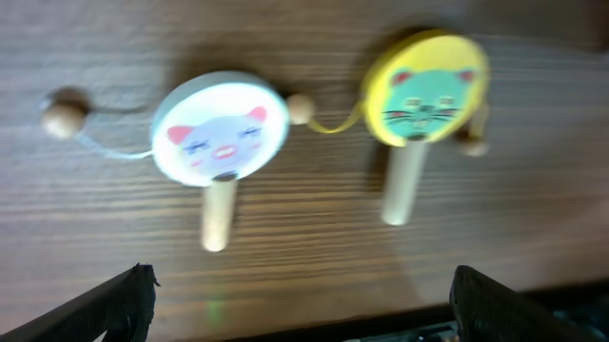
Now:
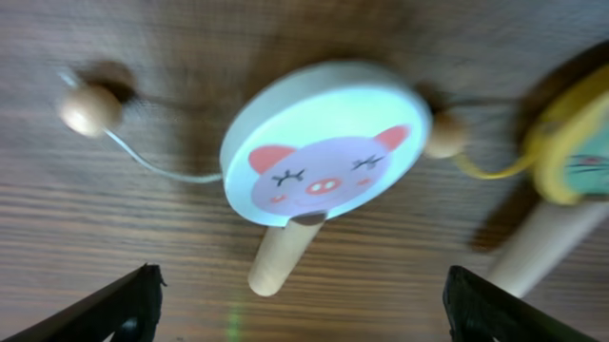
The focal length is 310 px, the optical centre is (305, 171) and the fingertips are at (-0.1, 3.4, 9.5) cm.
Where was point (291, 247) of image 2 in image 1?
[219, 201]
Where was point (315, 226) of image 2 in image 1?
[230, 182]
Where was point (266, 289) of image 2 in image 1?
[214, 243]
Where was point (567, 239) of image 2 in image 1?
[412, 172]
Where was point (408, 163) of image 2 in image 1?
[282, 131]
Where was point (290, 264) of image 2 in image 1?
[224, 216]
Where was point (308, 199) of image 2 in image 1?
[219, 162]
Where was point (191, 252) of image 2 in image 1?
[155, 226]
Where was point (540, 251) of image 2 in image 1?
[400, 184]
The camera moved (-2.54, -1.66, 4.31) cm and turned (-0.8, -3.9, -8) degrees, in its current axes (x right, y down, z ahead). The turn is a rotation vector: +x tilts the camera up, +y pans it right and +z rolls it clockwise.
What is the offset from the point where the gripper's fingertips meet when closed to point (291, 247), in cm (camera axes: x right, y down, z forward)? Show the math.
Match in image 1: (219, 201)
Lens distortion: small
With the camera's turn undone = (219, 201) rotated by (0.8, 3.9, 8) degrees = (238, 186)
Disparity in y = 186 - 247 = -61 px
Pixels from centre = 186 - 171 = 15 px
Depth = (focal length * move down - pixels from centre * move ahead) / disparity = (310 * (-1.66) - 15 * 4.31) / (-61) = (-514.6 - 64.65) / (-61) = -579.25 / (-61) = 9.5 cm
Right of the camera = (x - centre x) * depth / focal length = (291 - 305) * 9.5 / 310 = -0.4 cm
Down from the camera = (y - centre y) * depth / focal length = (247 - 171) * 9.5 / 310 = 2.3 cm
From the fingertips = (right, down, depth) - fingertips = (-0.4, 2.3, 9.5) - (-0.1, 3.4, 9.5) = (-0.3, -1.1, 0.0) cm
Would the fingertips close on that exact spot? yes
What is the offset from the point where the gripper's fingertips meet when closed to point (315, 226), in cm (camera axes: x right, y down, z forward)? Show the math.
Match in image 1: (230, 182)
Lens distortion: small
With the camera's turn undone = (230, 182) rotated by (0.8, 3.9, 8) degrees = (251, 169)
Disparity in x = 251 - 315 = -64 px
Pixels from centre = 251 - 305 = -54 px
Depth = (focal length * move right - pixels from centre * move ahead) / disparity = (310 * (-2.54) - (-54) * 4.31) / (-64) = (-787.4 - (-232.74)) / (-64) = -554.66 / (-64) = 8.7 cm
Right of the camera = (x - centre x) * depth / focal length = (315 - 305) * 8.7 / 310 = 0.3 cm
Down from the camera = (y - centre y) * depth / focal length = (226 - 171) * 8.7 / 310 = 1.5 cm
From the fingertips = (right, down, depth) - fingertips = (0.3, 1.5, 8.7) - (-0.1, 3.4, 9.5) = (0.4, -1.9, -0.8) cm
Would the fingertips close on that exact spot? no
